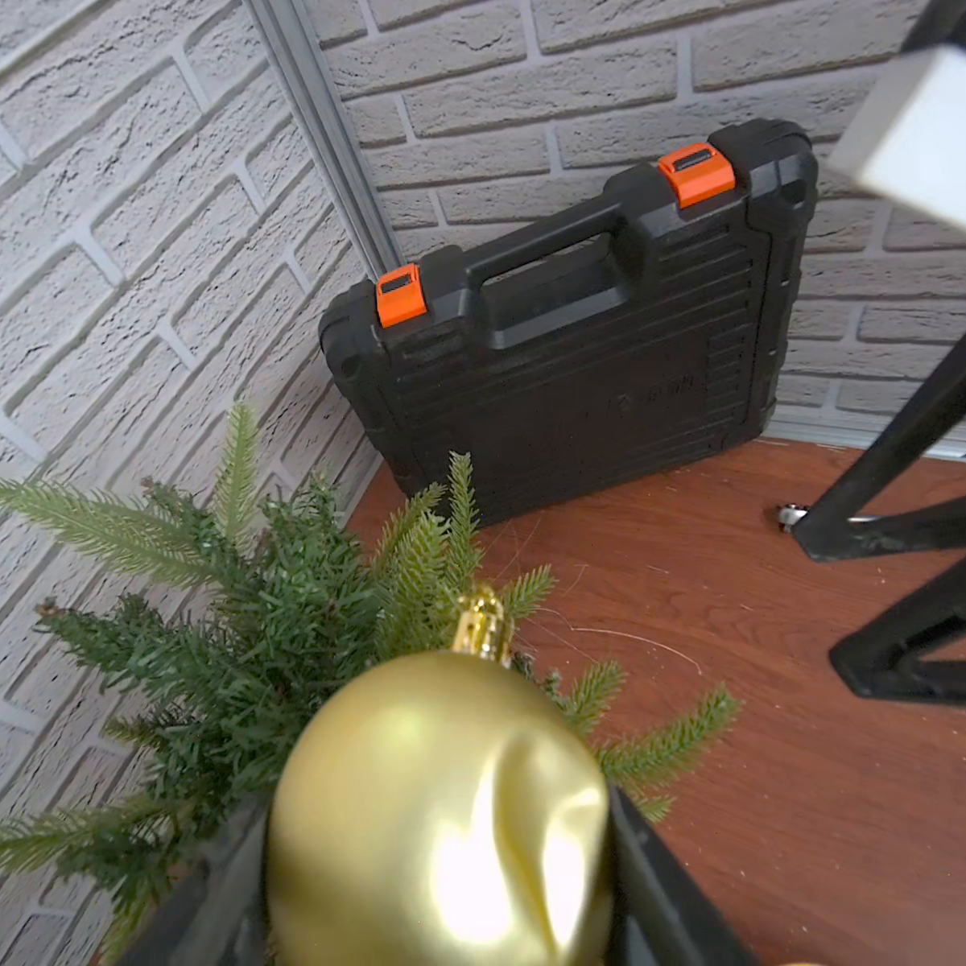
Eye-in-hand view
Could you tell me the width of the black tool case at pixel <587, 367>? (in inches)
14.7 inches
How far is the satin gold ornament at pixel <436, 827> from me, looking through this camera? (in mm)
72 millimeters
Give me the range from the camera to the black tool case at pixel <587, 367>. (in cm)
48.1 centimeters
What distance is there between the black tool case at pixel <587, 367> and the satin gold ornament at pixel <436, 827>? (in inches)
17.9 inches
